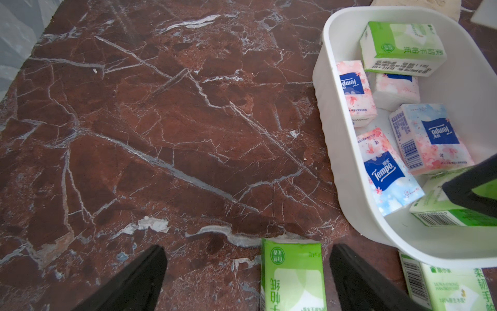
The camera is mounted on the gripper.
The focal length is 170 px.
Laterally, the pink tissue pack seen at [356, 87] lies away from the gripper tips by 12.6cm to the right.
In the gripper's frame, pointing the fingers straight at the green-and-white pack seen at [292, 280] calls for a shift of 3.6cm to the right and 6.0cm down.
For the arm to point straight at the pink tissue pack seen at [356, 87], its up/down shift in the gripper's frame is 6.1cm up.
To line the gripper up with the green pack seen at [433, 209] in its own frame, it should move 17.5cm to the right and 2.9cm down.
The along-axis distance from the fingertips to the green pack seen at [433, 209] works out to 6.2cm.
